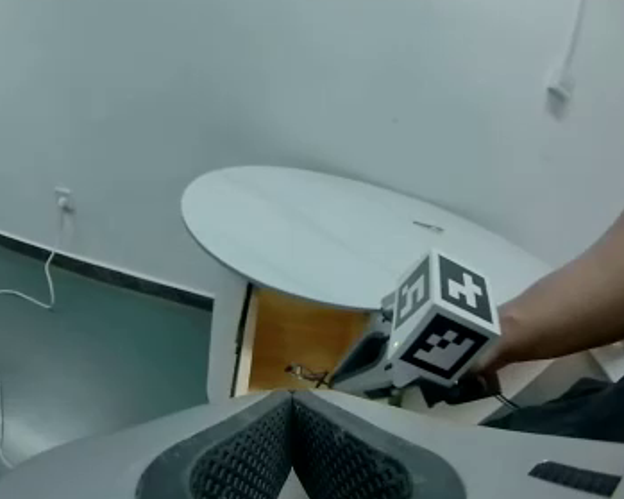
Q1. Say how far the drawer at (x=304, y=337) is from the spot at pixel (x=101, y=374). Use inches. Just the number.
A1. 33.1

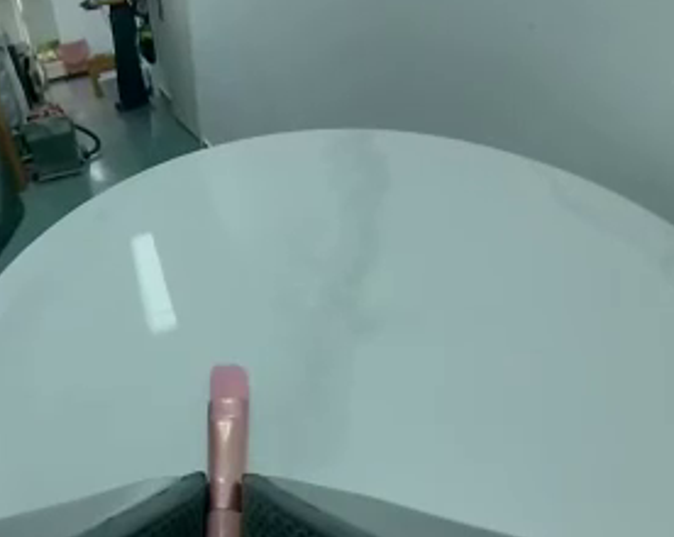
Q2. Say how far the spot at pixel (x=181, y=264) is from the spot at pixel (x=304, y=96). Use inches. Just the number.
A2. 38.6

